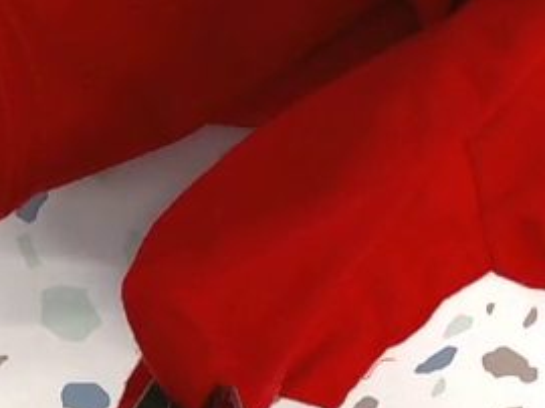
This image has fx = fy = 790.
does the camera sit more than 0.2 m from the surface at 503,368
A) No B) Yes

B) Yes

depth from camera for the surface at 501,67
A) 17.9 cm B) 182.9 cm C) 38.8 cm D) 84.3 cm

A) 17.9 cm

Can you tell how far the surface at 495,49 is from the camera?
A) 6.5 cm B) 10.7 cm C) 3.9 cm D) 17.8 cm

D) 17.8 cm

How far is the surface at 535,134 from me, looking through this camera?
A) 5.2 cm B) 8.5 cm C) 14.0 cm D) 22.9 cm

D) 22.9 cm

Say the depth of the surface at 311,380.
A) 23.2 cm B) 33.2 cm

A) 23.2 cm

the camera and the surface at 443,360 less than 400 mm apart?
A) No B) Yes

B) Yes

